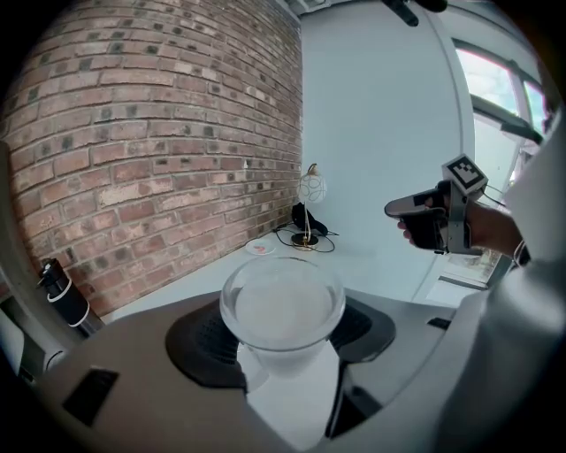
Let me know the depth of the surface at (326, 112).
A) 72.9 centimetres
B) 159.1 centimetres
A
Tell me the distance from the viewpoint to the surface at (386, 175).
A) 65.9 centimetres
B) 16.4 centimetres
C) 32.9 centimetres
A
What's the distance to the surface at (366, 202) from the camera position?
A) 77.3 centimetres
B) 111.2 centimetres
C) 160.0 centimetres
A
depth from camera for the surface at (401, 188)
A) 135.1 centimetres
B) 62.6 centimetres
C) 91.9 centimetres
B
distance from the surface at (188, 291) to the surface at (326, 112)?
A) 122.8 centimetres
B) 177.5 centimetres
A
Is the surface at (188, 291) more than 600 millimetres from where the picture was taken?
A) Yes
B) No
B
